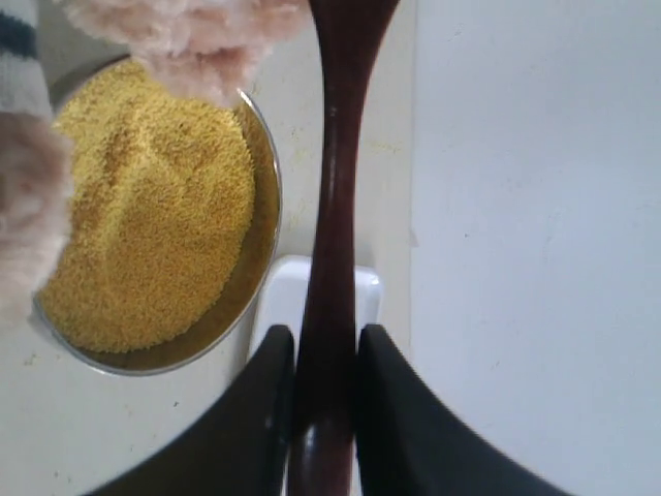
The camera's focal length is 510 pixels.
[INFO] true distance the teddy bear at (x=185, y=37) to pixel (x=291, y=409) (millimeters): 112
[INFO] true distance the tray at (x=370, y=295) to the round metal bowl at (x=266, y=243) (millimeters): 256
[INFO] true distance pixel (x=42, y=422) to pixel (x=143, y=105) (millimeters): 164
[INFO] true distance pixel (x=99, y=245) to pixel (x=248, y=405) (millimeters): 165
